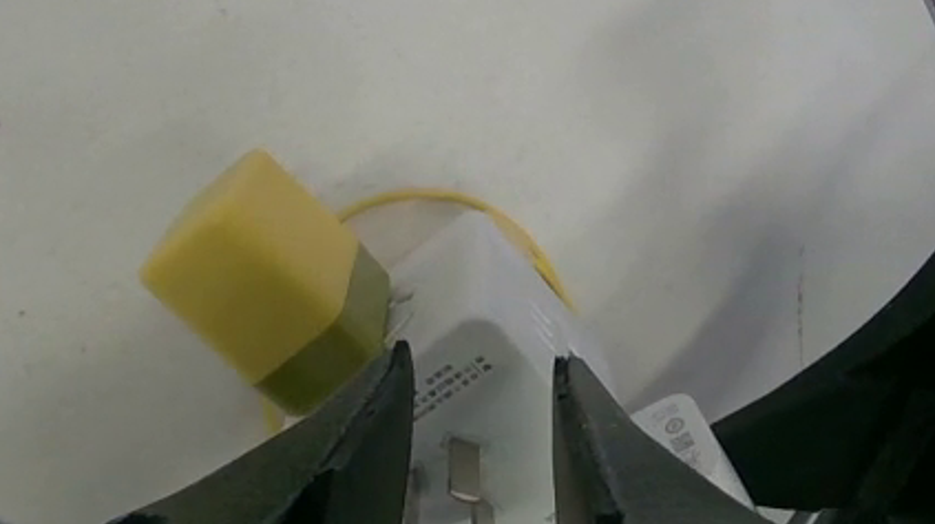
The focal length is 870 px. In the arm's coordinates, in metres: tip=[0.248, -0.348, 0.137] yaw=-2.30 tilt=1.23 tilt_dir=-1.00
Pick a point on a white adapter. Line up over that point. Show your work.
White adapter: at (487, 328)
Spot straight below the gripper: (242, 416)
Offset right in the picture ≈ 0.013 m
Offset up in the picture ≈ 0.012 m
Picture right, in the arm's axes = (cos(yaw), sin(yaw)) = (cos(-2.30), sin(-2.30)) = (-0.666, -0.746)
Picture up, in the arm's axes = (-sin(yaw), cos(yaw)) = (0.746, -0.666)
Move = offset right × picture right + offset up × picture up = 0.013 × (-0.666, -0.746) + 0.012 × (0.746, -0.666) = (0.000, -0.018) m
Target = tip + move = (0.248, -0.348) + (0.000, -0.018) = (0.248, -0.366) m
Length of the move = √(0.000² + (-0.018)²) = 0.018 m
Lined up to begin with (within 0.02 m)? 0.018 < 0.02, so yes
